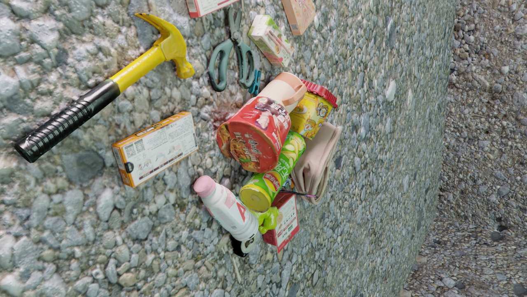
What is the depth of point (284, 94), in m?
0.803
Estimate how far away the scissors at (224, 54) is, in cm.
74.3
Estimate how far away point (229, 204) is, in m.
0.763
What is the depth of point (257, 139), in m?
0.728
